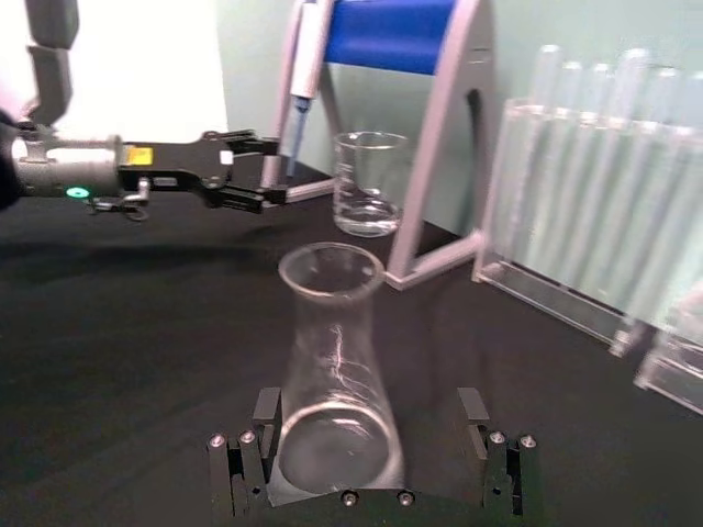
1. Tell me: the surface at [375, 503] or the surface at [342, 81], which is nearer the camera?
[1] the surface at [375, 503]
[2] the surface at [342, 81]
1
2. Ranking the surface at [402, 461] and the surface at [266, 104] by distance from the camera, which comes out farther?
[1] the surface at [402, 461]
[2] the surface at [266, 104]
2
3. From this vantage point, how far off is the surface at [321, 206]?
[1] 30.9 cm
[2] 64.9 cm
2
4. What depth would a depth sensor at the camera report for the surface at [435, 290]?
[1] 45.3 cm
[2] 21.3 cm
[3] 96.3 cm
1
